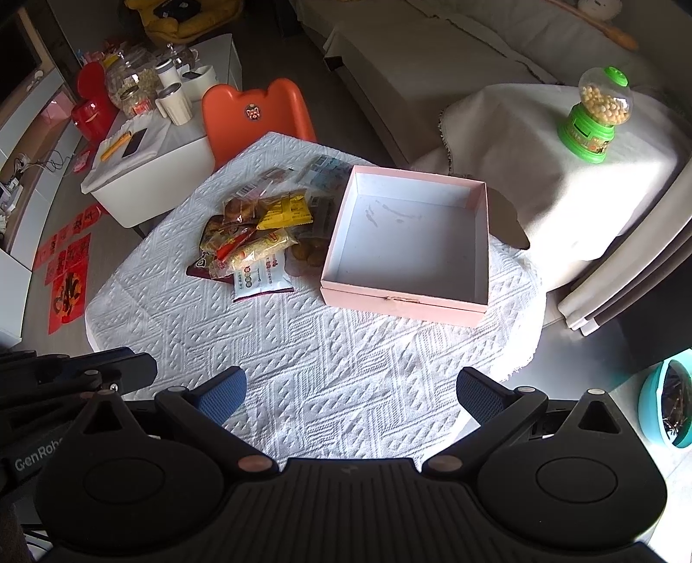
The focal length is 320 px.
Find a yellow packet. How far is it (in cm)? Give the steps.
Location: (286, 212)
Edges: (263, 215), (308, 207)
Apparent size = √((308 - 263)² + (215 - 207)²) = 46 px
Physical size ≈ 6.8 cm
Depth = focal length × physical size / apparent size = 320 × 6.8 / 46 = 47.3 cm
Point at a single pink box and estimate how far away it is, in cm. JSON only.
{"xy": [409, 243], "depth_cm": 46.2}
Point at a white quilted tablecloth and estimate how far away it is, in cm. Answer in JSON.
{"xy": [329, 368], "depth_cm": 39.3}
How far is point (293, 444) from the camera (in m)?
0.359
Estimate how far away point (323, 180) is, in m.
0.518
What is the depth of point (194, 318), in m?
0.430
